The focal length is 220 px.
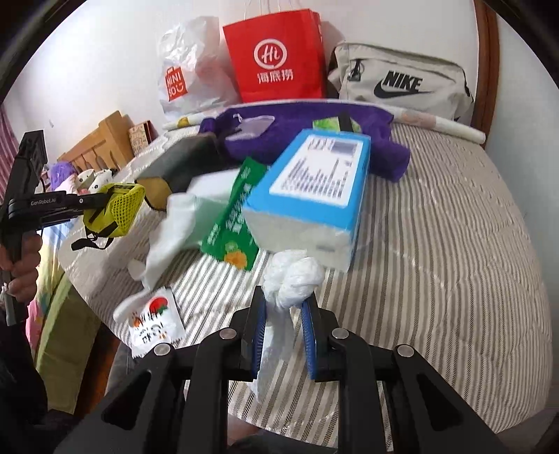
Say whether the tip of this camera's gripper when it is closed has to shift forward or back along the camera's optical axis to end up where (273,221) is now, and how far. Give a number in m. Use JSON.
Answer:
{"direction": "forward", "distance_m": 0.035}

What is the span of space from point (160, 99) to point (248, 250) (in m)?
0.636

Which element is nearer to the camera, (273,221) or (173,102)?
(273,221)

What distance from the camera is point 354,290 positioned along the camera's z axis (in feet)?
0.564

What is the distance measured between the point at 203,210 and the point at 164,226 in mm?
48

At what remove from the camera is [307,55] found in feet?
1.215

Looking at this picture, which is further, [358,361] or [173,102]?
[173,102]

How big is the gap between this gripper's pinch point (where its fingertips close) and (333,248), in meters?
0.055

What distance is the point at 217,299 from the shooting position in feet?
0.606

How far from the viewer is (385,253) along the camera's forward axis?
7.44 inches

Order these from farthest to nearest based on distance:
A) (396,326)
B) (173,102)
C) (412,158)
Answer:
(173,102)
(412,158)
(396,326)

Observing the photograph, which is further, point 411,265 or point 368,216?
point 368,216

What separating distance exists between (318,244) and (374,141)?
16.8cm

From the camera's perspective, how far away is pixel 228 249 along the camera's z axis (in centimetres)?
20.3

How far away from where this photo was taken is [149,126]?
2.483 feet

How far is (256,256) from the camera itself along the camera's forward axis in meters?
0.209

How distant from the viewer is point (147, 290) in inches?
7.48

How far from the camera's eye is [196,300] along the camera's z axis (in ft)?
0.611

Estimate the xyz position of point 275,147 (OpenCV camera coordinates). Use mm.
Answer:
(-13, -125, 283)

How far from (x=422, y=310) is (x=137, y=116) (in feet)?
3.908

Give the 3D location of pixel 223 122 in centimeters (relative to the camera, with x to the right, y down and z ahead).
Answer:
(-13.4, -25.5, 41.4)

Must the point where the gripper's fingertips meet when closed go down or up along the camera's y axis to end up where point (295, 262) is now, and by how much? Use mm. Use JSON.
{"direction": "up", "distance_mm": 24}

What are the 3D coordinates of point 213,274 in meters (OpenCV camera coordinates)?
(-0.069, 0.037, 0.203)

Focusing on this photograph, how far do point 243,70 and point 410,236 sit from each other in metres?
0.555

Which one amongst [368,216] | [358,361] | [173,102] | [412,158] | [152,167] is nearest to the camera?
[358,361]

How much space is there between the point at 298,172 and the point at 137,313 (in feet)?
0.700

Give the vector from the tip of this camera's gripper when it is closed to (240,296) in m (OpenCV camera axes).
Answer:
(-0.040, 0.016, 0.055)
